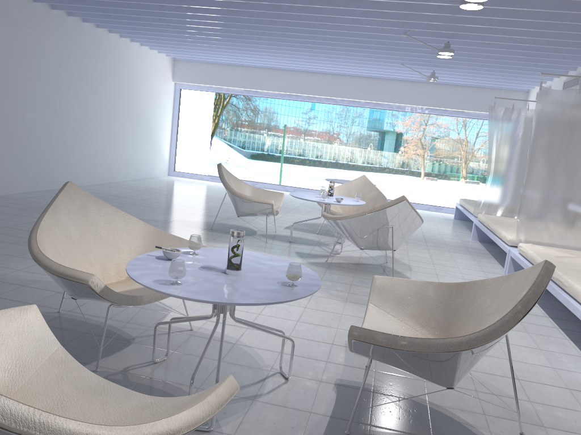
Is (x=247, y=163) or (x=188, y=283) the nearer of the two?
(x=188, y=283)

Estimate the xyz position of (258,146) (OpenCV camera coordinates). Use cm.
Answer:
(-78, -172, 1222)

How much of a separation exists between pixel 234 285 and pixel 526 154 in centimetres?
602

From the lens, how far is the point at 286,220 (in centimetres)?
695

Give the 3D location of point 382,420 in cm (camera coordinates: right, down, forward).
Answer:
(39, 86, 212)

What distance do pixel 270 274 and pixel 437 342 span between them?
0.76m

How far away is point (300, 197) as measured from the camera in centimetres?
513

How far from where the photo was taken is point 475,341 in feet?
5.76

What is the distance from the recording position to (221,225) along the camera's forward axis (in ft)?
19.7

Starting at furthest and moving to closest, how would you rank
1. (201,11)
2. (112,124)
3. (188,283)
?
(112,124) > (201,11) > (188,283)

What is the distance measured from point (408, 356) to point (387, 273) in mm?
2857

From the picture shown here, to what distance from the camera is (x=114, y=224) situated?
2853 millimetres

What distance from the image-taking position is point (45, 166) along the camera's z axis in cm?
709

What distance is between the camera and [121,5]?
6.18 meters

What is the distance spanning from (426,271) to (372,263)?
1.71 ft

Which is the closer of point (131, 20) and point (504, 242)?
point (504, 242)

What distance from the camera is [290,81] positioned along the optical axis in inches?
398

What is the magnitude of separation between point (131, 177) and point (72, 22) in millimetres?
3057

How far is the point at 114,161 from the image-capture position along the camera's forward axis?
883cm

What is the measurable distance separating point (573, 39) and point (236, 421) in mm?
5268

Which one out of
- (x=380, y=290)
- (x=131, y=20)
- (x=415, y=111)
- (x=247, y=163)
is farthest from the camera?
(x=247, y=163)

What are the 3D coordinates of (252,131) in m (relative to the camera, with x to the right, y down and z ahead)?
(-0.93, -2.09, 12.21)

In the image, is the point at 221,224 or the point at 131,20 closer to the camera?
the point at 221,224
